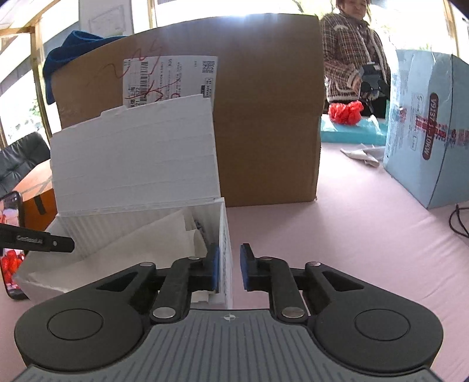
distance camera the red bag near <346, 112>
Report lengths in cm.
It's about 60.0cm away.
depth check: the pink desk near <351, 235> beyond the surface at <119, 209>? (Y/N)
Y
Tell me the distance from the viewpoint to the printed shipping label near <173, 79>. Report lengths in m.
I'd estimate 0.251m.
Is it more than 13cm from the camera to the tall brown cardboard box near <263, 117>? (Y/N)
Y
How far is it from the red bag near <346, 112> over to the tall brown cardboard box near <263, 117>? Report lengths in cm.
My estimate is 49.7cm.
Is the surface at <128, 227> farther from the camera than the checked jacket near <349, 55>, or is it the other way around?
the checked jacket near <349, 55>
